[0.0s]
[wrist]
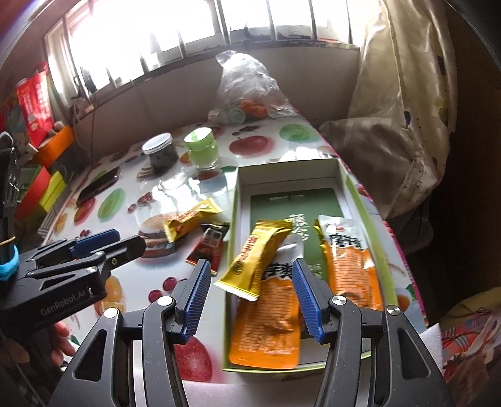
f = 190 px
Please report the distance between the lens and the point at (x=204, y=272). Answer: 106 mm
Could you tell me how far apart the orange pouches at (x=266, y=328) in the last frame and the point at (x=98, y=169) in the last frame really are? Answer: 688 mm
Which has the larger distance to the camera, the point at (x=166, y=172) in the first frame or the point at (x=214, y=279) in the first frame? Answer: the point at (x=166, y=172) in the first frame
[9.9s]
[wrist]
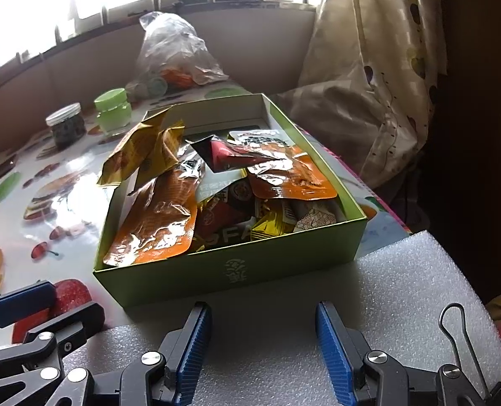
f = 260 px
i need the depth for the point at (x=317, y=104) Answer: 585 mm
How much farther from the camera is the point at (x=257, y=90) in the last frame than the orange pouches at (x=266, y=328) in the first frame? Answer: 567 mm
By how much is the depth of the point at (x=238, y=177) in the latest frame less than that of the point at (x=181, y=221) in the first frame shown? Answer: 72 mm
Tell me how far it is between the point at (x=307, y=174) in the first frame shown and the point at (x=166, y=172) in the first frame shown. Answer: 279 mm
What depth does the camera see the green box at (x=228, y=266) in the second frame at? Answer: 125 mm
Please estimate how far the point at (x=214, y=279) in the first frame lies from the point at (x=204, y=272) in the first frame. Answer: 103 mm
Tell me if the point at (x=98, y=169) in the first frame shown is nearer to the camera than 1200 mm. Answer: yes
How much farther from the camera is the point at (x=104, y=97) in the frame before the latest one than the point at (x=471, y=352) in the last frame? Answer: 367 mm
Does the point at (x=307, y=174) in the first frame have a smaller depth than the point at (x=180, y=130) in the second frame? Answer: no
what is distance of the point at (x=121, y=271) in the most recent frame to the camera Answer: 113 mm
